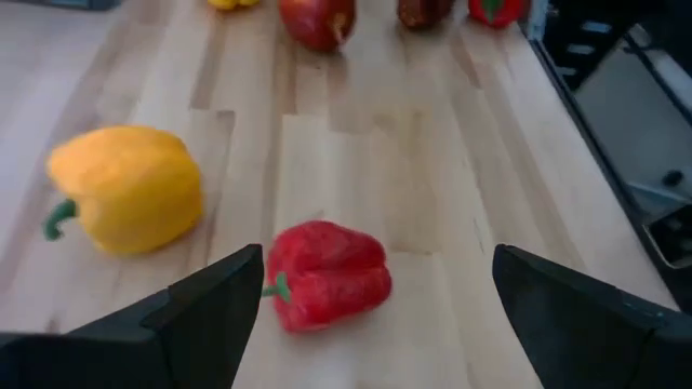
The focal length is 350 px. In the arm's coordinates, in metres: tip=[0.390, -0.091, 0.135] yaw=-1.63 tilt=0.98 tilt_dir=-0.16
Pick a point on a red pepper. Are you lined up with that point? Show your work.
Red pepper: at (330, 280)
Spot straight below the gripper: (332, 356)
Offset right in the picture: about -0.009 m
Offset up in the picture: about 0.028 m
Picture right, in the arm's axes = (cos(yaw), sin(yaw)) = (cos(-1.63), sin(-1.63)) = (-0.059, -0.998)
Picture up, in the arm's axes = (-sin(yaw), cos(yaw)) = (0.998, -0.059)
Move = offset right * picture right + offset up * picture up = -0.009 * (-0.059, -0.998) + 0.028 * (0.998, -0.059) = (0.028, 0.007) m
Target = tip + move = (0.390, -0.091) + (0.028, 0.007) = (0.418, -0.084) m
Length of the move = sqrt(0.028^2 + 0.007^2) = 0.029 m
Lined up (within 0.02 m)? 0.029 >= 0.02, so no
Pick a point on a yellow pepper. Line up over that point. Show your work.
Yellow pepper: at (123, 171)
Spot straight below the gripper: (332, 356)
Offset right in the picture: about -0.131 m
Offset up in the picture: about 0.079 m
Picture right, in the arm's axes = (cos(yaw), sin(yaw)) = (cos(-1.63), sin(-1.63)) = (-0.059, -0.998)
Picture up, in the arm's axes = (-sin(yaw), cos(yaw)) = (0.998, -0.059)
Move = offset right * picture right + offset up * picture up = -0.131 * (-0.059, -0.998) + 0.079 * (0.998, -0.059) = (0.087, 0.126) m
Target = tip + move = (0.390, -0.091) + (0.087, 0.126) = (0.477, 0.035) m
Length of the move = sqrt(0.087^2 + 0.126^2) = 0.153 m
Already lined up (within 0.02 m)? 0.153 >= 0.02, so no
